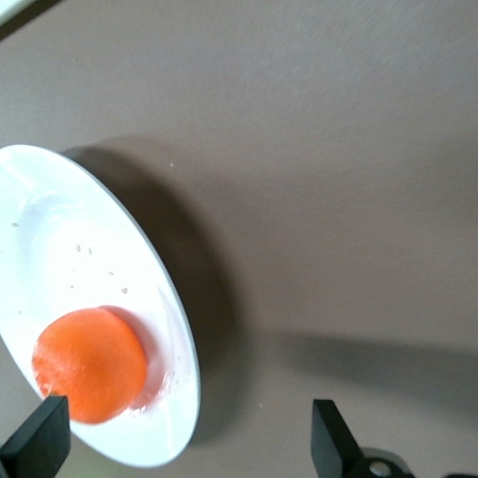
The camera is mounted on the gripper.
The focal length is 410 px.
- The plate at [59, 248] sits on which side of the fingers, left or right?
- Left
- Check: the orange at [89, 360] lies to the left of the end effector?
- Yes
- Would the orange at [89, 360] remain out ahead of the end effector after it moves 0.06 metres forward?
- Yes
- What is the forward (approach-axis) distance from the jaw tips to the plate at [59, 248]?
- 5.5 inches
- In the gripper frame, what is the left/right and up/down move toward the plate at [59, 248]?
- Left 4.1 inches, up 2.0 inches
